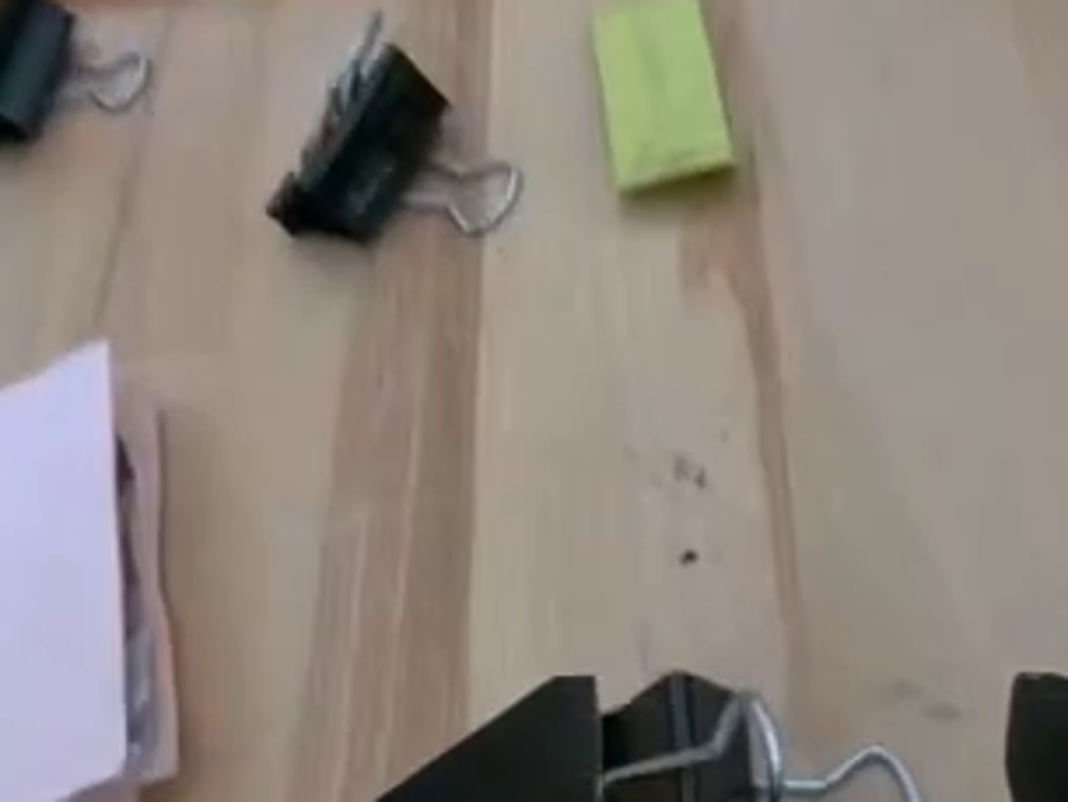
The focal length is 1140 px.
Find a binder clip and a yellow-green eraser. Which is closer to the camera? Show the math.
Binder clip: at (691, 786), depth ≈ 14.4 cm
Yellow-green eraser: at (667, 134), depth ≈ 18.9 cm
Comparison: 14.4 < 18.9
Answer: binder clip
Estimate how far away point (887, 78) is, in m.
0.192
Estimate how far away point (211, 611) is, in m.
0.176
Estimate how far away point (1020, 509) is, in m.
0.157
